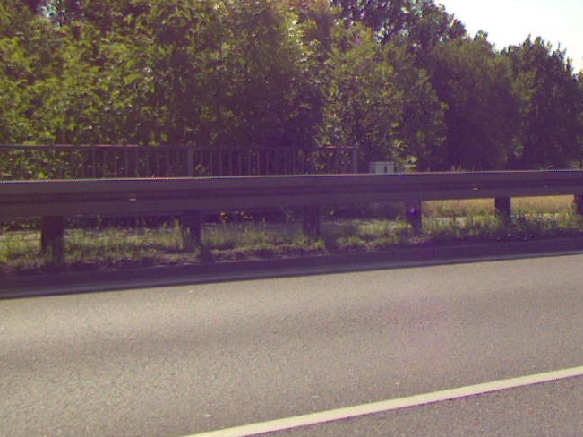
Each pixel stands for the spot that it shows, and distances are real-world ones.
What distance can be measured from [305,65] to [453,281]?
4.95 metres

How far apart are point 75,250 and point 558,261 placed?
4.89m

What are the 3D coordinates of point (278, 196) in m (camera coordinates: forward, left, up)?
(9.10, 0.11, 0.23)

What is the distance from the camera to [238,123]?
1371 centimetres

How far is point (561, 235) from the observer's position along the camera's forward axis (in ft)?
33.5

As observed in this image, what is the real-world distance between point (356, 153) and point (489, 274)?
18.0 ft

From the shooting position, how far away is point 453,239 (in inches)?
379

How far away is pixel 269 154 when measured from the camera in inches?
499

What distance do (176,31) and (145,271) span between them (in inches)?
177

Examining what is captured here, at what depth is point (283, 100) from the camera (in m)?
12.9

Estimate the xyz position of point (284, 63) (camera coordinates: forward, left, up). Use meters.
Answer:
(12.90, 0.09, 2.20)

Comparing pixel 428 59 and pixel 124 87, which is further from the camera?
pixel 428 59

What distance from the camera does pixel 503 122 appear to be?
76.9 meters

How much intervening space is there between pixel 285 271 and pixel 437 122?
5910cm

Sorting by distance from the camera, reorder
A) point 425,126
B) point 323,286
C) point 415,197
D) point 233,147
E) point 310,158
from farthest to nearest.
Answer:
point 425,126
point 310,158
point 233,147
point 415,197
point 323,286

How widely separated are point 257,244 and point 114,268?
1.43 m

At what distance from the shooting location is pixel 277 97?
1268cm

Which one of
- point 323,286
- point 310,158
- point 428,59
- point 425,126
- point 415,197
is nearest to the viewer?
point 323,286

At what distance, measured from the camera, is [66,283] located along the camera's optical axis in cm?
773

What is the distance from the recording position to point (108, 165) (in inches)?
500

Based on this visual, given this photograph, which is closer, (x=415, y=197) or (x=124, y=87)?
(x=415, y=197)

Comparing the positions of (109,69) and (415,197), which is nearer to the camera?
(415,197)

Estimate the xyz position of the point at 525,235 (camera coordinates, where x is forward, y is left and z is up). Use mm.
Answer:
(10018, -2702, -195)
